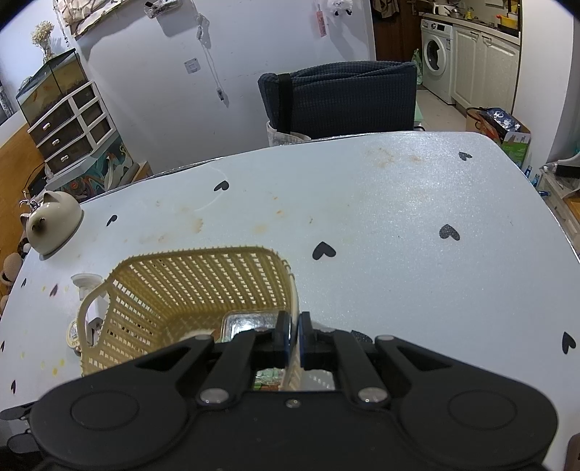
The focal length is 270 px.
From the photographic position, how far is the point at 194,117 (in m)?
0.990

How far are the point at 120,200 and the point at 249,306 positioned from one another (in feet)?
1.503

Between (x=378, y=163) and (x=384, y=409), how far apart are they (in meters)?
0.407

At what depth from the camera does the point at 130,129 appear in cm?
99.2

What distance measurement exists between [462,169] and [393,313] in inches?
11.10

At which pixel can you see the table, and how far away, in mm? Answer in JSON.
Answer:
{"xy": [417, 217], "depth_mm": 322}

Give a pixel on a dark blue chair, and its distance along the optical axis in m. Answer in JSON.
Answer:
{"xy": [340, 98], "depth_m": 0.540}

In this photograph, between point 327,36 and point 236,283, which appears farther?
point 327,36

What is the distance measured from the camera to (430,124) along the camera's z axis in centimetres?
179.9

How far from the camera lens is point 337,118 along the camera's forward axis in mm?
579

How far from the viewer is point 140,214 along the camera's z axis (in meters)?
0.447

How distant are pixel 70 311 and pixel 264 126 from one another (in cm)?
97.8

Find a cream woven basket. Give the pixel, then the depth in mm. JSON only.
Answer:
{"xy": [189, 290], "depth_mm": 259}

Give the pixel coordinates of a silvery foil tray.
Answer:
[247,321]

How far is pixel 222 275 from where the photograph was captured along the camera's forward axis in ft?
0.778

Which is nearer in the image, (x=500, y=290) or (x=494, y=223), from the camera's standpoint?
(x=500, y=290)

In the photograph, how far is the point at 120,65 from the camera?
73.7 cm

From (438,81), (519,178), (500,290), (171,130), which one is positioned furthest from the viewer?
(438,81)

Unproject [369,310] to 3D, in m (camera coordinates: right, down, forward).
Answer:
(0.074, 0.060, 0.261)

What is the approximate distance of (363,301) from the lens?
26.8 cm

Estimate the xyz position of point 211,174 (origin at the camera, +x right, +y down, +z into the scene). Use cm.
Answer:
(-15.7, -14.4, 47.1)
